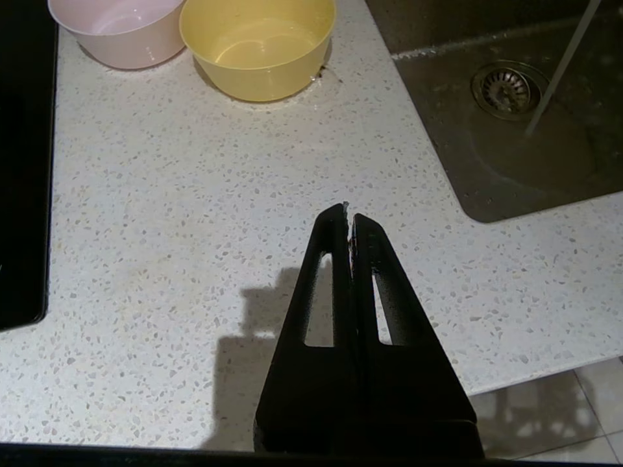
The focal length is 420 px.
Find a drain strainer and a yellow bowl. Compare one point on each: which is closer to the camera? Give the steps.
Drain strainer: pixel (509, 83), depth: about 65.6 cm
Yellow bowl: pixel (255, 39), depth: about 37.7 cm
Comparison: 37.7 < 65.6
Closer to the camera: yellow bowl
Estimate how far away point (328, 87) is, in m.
0.357
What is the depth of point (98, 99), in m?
0.361
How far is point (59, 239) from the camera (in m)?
0.309
